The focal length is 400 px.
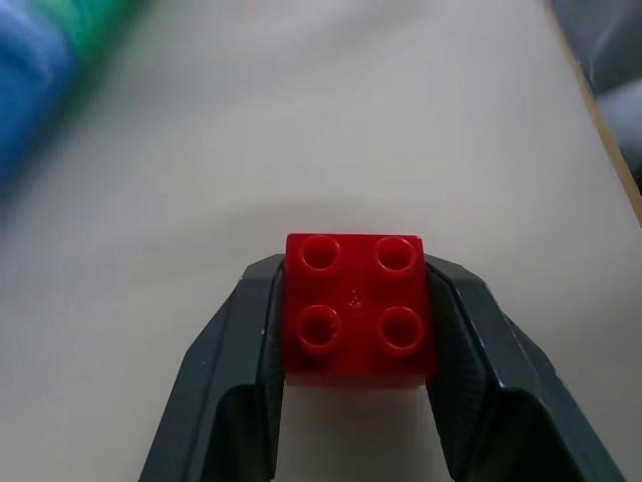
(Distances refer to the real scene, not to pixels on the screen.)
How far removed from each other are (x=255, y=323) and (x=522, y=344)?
0.04m

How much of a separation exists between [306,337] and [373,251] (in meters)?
0.02

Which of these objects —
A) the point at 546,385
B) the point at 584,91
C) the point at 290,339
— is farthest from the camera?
the point at 584,91

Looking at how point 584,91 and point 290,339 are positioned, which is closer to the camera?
point 290,339

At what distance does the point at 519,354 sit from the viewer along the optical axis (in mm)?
63

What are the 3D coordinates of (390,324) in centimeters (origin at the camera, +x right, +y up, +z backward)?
(1.4, -1.6, -7.9)

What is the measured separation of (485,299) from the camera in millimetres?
73

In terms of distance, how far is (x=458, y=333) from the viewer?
6.9 centimetres

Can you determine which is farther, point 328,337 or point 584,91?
point 584,91

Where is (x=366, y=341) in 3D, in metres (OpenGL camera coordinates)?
(0.009, -0.020, -0.079)

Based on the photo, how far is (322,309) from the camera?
0.259 feet

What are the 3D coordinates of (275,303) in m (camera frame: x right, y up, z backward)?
(-0.008, -0.011, -0.074)

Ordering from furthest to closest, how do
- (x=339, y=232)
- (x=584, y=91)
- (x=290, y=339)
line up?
(x=584, y=91)
(x=339, y=232)
(x=290, y=339)

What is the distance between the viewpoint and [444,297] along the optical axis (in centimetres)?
7.5

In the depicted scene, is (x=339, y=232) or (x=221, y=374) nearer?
(x=221, y=374)

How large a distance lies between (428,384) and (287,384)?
3.1 centimetres

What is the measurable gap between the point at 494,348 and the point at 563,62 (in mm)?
162

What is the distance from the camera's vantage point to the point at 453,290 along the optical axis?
75mm

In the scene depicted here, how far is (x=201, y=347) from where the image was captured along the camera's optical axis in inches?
2.57

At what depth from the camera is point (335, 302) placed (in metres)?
0.08

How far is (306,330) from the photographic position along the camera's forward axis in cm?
8.0
